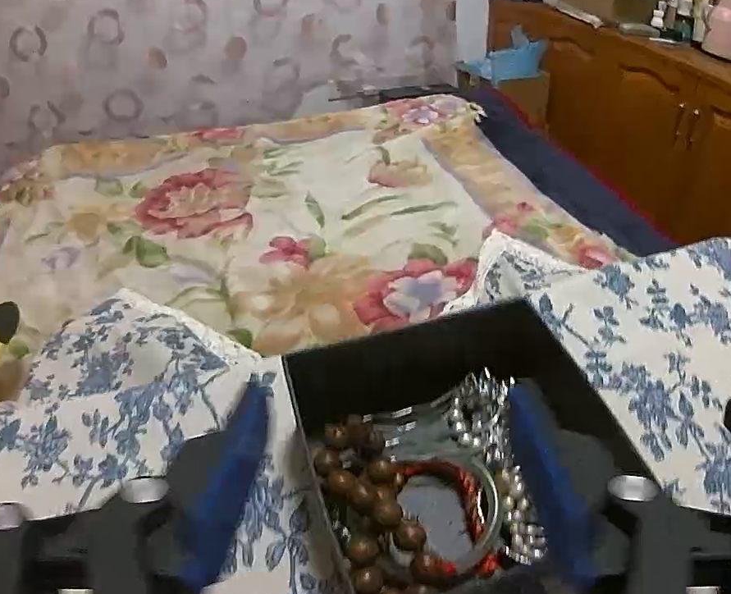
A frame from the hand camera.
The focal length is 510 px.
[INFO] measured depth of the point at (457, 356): 0.26 m
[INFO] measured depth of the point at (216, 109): 1.87 m
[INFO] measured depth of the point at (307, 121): 1.29 m
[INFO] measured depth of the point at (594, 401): 0.21 m
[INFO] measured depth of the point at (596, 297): 0.33 m
